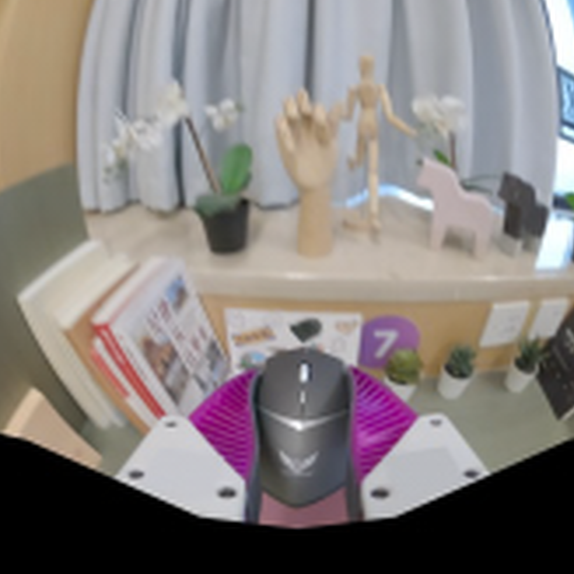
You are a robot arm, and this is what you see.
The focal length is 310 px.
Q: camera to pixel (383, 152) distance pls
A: Estimated at 73.5cm.
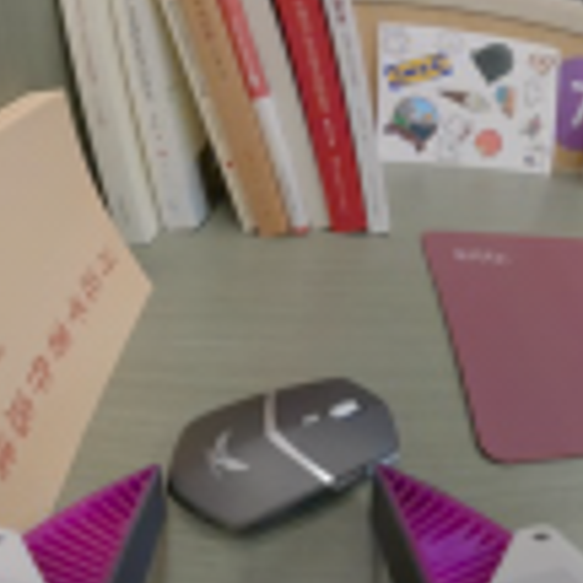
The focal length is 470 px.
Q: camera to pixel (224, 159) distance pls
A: Estimated at 33.4cm.
